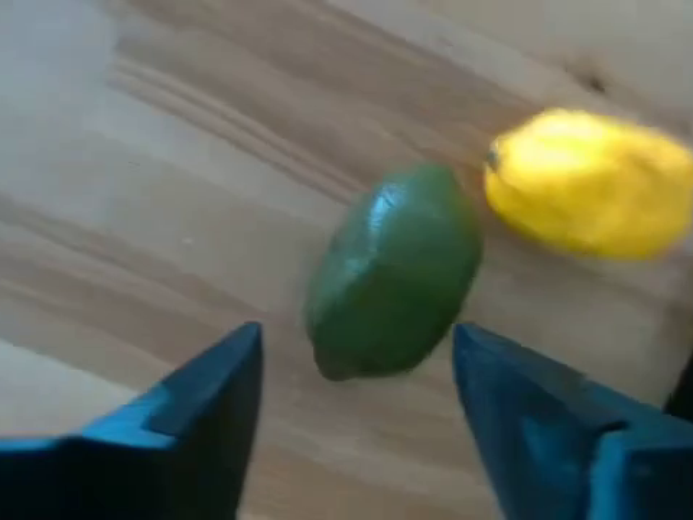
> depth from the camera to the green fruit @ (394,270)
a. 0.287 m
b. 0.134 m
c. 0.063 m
b
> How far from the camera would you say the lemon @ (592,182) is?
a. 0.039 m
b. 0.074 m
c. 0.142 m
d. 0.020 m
c
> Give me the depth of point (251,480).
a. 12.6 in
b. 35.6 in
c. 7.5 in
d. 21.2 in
c
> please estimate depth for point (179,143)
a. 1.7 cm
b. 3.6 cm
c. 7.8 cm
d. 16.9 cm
d
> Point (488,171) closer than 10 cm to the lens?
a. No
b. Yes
a
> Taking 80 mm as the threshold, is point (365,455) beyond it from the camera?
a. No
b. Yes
b
